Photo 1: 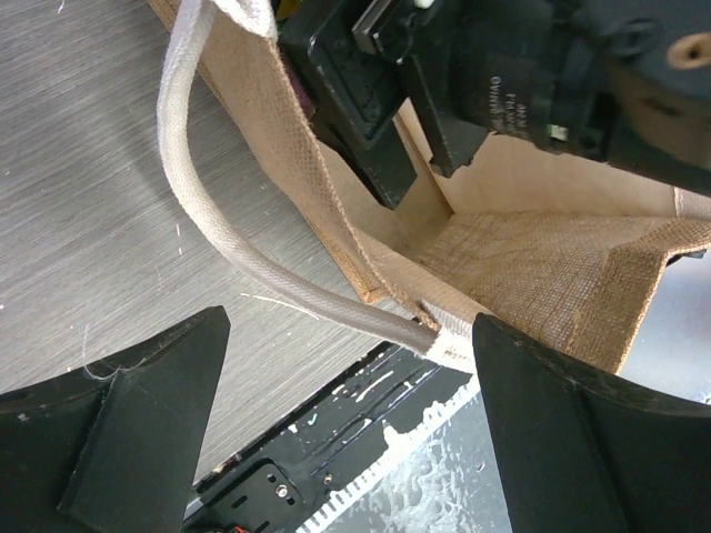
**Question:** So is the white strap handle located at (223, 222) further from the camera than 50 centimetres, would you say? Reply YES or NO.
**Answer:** NO.

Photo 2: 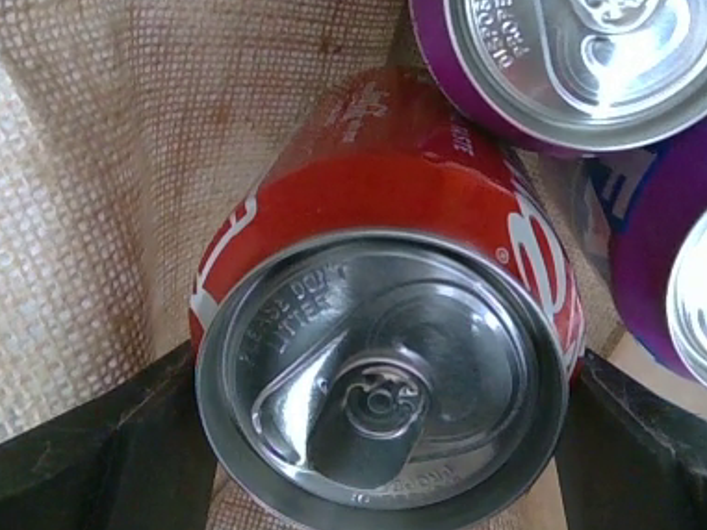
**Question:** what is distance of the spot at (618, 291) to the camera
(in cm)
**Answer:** 15 centimetres.

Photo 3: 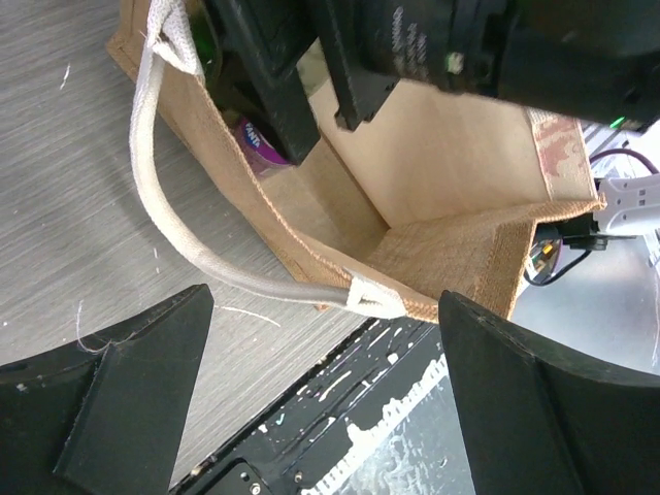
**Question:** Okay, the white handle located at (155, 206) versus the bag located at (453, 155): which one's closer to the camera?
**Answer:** The white handle.

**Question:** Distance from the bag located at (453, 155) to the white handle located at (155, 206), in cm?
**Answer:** 25 centimetres.

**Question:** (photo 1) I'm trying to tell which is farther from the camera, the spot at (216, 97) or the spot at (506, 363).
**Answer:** The spot at (216, 97).

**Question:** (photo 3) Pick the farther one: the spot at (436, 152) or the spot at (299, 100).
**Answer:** The spot at (436, 152).

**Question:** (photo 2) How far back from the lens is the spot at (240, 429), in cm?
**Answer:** 11 centimetres.

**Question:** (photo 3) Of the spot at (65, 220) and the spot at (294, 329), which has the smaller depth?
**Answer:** The spot at (65, 220).

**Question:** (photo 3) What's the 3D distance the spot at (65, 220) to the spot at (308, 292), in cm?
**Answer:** 26 centimetres.

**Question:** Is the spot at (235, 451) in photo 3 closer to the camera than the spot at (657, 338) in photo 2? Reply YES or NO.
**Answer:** NO.

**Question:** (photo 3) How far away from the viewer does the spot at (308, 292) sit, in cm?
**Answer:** 24 centimetres.

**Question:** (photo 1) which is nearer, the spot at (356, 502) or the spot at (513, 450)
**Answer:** The spot at (513, 450).

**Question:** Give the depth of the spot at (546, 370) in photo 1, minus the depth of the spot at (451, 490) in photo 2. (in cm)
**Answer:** -2 centimetres.

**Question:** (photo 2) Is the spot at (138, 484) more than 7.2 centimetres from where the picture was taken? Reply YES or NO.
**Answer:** YES.

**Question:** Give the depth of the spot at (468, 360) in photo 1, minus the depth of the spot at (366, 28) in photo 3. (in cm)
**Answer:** 3 centimetres.

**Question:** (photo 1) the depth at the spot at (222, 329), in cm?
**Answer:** 14 centimetres.

